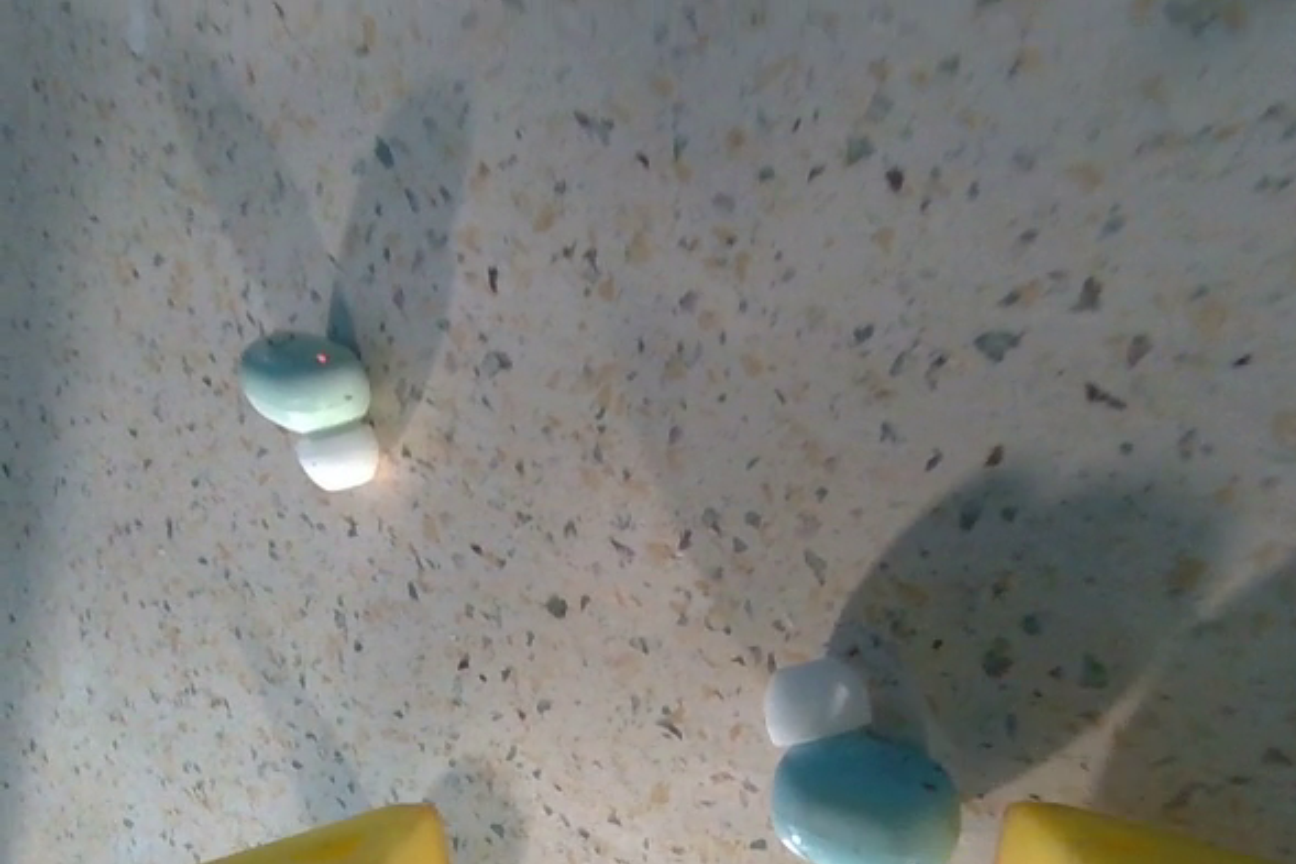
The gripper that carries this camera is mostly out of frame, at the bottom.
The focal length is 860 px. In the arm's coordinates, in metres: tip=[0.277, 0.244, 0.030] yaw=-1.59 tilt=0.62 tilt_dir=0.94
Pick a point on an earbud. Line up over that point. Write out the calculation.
Earbud: pixel (863, 805)
Spot straight below the gripper: (766, 810)
Offset right in the picture ≈ 0.012 m
Offset up in the picture ≈ 0.003 m
Picture right, in the arm's axes = (cos(yaw), sin(yaw)) = (cos(-1.59), sin(-1.59)) = (-0.019, -1.000)
Picture up, in the arm's axes = (-sin(yaw), cos(yaw)) = (1.000, -0.019)
Move = offset right · picture right + offset up · picture up = 0.012 · (-0.019, -1.000) + 0.003 · (1.000, -0.019) = (0.003, -0.012) m
New position = tip + move = (0.277, 0.244) + (0.003, -0.012) = (0.280, 0.232) m
Distance to move = √(0.003² + (-0.012)²) = 0.012 m
Lined up before the move (within 0.02 m)? 0.012 < 0.02, so yes
